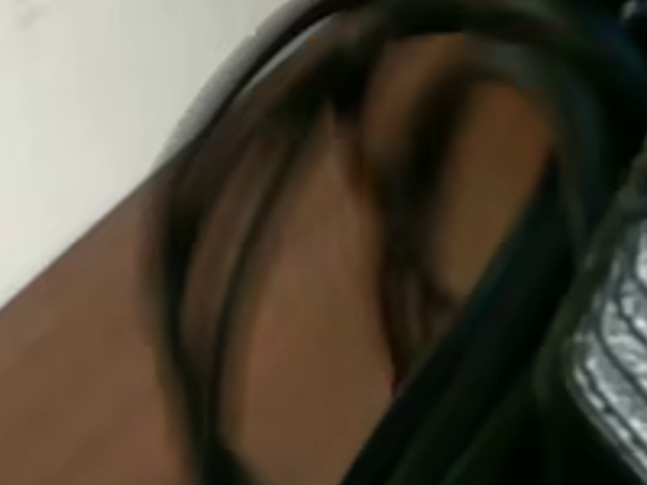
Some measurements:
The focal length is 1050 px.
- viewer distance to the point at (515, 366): 6.0 cm.
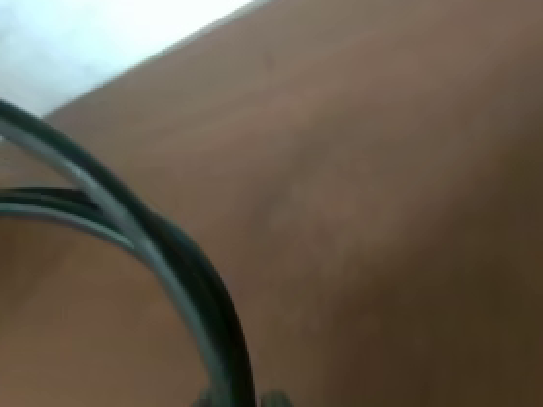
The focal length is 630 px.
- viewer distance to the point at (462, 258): 27.7 cm.
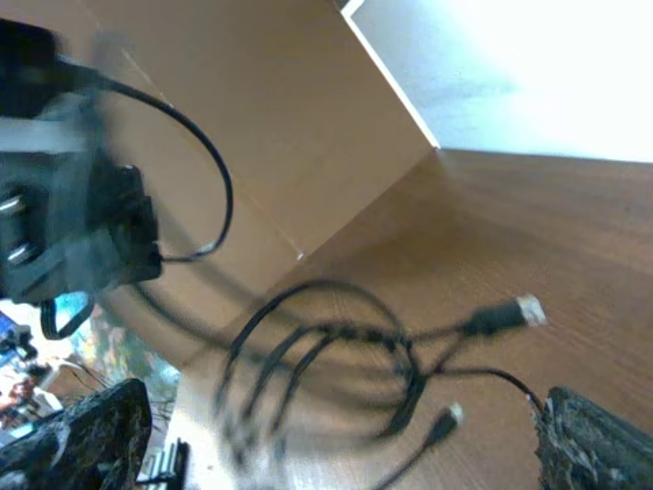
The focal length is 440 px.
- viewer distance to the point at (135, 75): 89.5 cm.
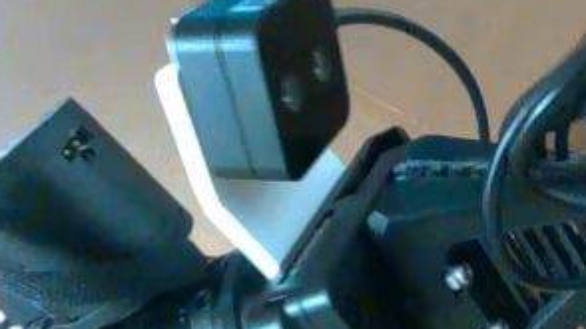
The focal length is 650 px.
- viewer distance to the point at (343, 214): 18.1 cm.
